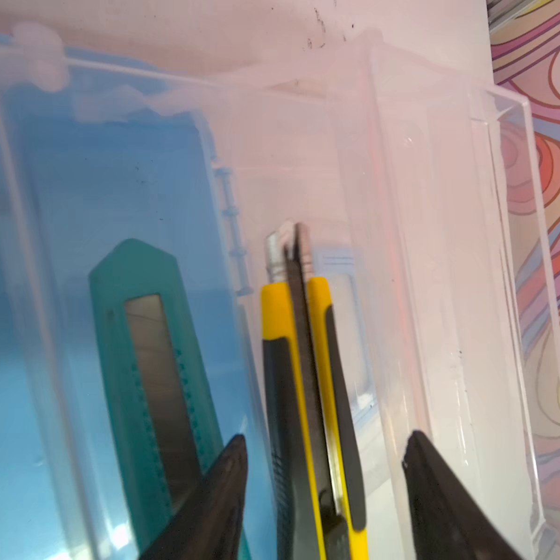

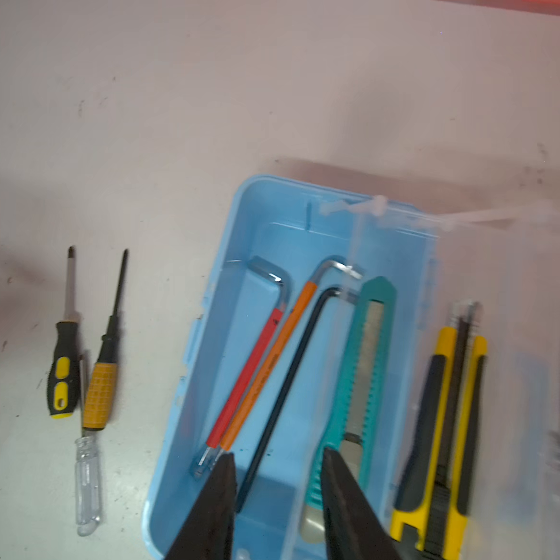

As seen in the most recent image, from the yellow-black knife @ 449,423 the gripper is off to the left.
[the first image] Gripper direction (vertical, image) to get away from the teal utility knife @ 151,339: down.
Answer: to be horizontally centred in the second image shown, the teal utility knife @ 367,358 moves left.
